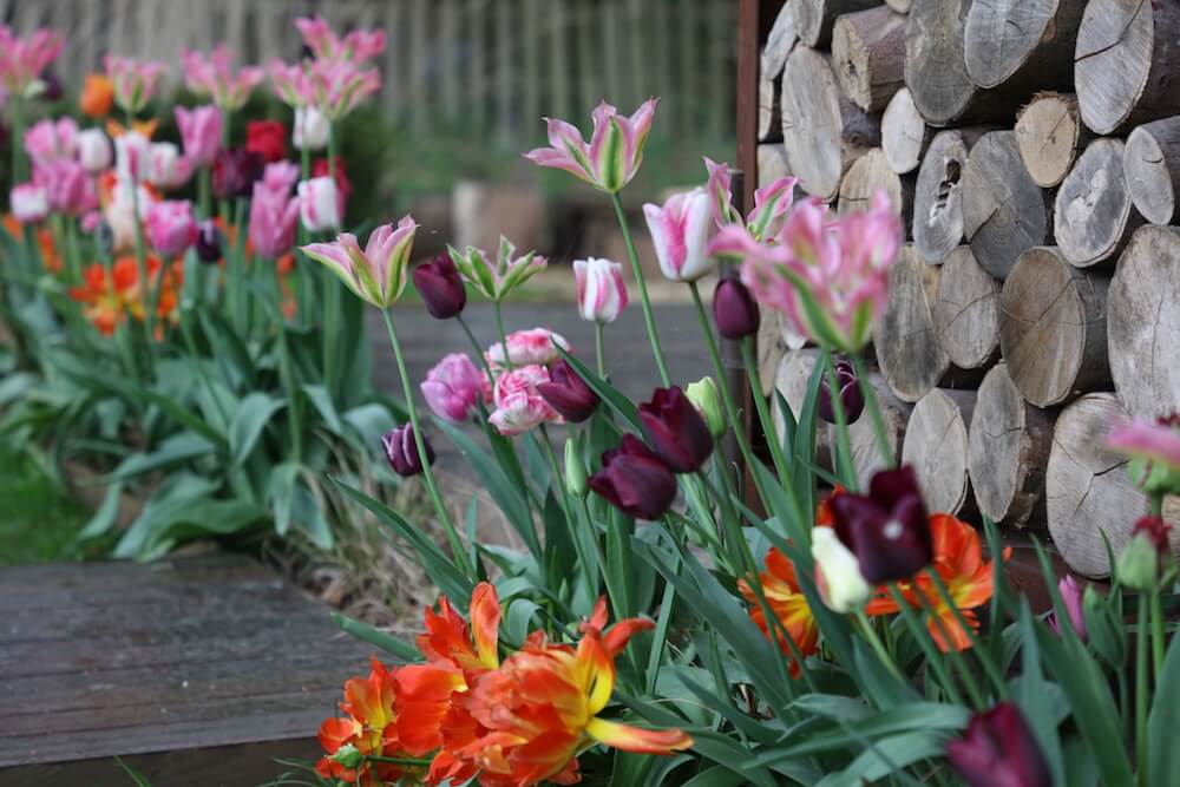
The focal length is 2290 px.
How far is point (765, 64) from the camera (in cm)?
204.0
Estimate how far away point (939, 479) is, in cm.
179.0
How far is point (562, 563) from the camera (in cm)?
173.0
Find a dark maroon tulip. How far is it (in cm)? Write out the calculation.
Position in the image: (886, 526)
Opposite edges: (877, 473), (896, 581)
Span in the image = √((896 − 877)² + (581 − 473)²) = 110 px
Actual span ≈ 5.4 cm
Distance = focal length × actual span ÷ span in the image = 2290 × 5.4 ÷ 110 = 112.4 cm
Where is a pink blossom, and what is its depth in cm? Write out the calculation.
Position in the image: (522, 401)
Opposite edges: (510, 435), (532, 365)
Span in the image = √((532 − 510)² + (435 − 365)²) = 73 px
Actual span ≈ 5.1 cm
Distance = focal length × actual span ÷ span in the image = 2290 × 5.1 ÷ 73 = 160.0 cm
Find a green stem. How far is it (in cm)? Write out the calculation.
Position in the image: (424, 456)
Opposite edges: (381, 309), (469, 576)
Span in the image = √((469 − 381)² + (576 − 309)²) = 281 px
Actual span ≈ 20.2 cm
Distance = focal length × actual span ÷ span in the image = 2290 × 20.2 ÷ 281 = 164.6 cm
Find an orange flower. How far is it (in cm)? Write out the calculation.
Position in the image: (784, 608)
Opposite edges: (766, 555), (798, 676)
Span in the image = √((798 − 766)² + (676 − 555)²) = 125 px
Actual span ≈ 7.9 cm
Distance = focal length × actual span ÷ span in the image = 2290 × 7.9 ÷ 125 = 144.7 cm
